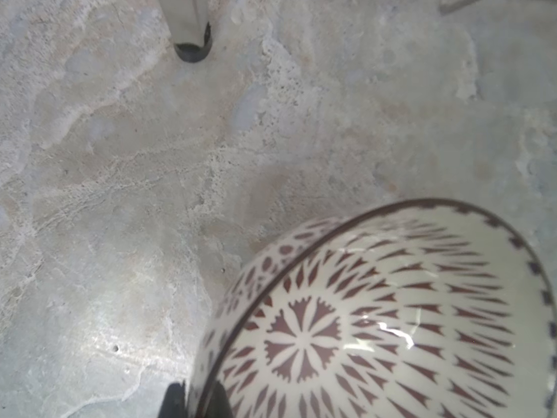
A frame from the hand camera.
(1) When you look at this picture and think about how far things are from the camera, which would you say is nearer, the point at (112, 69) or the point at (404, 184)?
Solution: The point at (112, 69)
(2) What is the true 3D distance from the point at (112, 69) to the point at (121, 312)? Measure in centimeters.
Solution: Around 10.2 cm
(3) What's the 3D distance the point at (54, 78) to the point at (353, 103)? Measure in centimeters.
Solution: Around 12.8 cm
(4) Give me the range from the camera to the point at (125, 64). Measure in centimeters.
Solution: Around 13.3 cm
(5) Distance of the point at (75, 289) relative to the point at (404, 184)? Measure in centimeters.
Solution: Around 15.2 cm
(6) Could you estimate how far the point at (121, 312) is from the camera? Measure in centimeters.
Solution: Around 14.3 cm
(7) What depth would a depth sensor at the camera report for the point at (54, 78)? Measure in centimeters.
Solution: Around 12.8 cm
